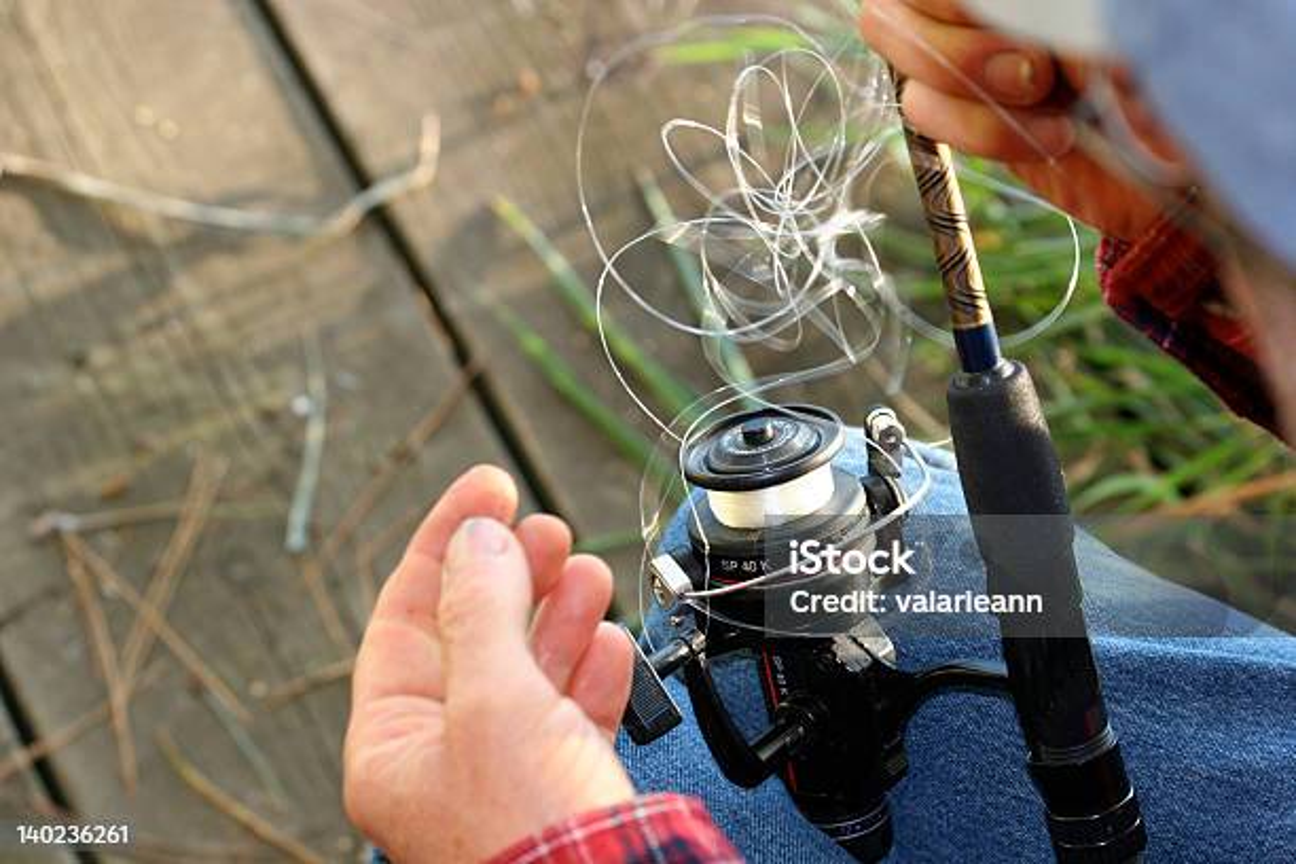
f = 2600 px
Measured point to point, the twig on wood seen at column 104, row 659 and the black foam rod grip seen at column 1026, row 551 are sixty-five centimetres apart.
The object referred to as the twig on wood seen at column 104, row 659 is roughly fourteen centimetres long.
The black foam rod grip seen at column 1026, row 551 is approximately three centimetres in width.
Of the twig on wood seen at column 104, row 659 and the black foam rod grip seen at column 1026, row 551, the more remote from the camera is the twig on wood.
